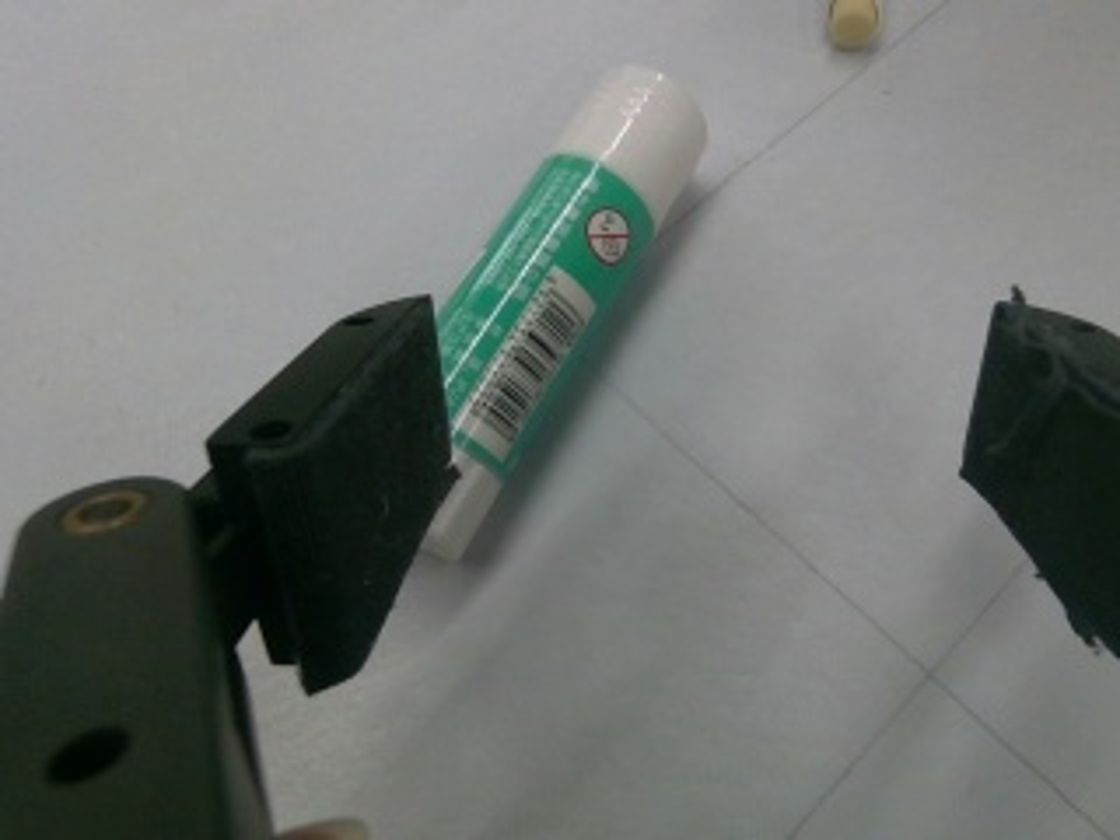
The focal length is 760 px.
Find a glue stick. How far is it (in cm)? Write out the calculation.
Pixel: (526, 306)
Opposite edges: (474, 271), (585, 337)
Apparent size = sqrt((585 - 474)**2 + (337 - 271)**2) = 129 px
True size ~ 2.2 cm
Depth = focal length * true size / apparent size = 760 * 2.2 / 129 = 13.0 cm
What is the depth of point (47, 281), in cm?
16.9
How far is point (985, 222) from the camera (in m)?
0.153
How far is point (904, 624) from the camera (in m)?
0.121
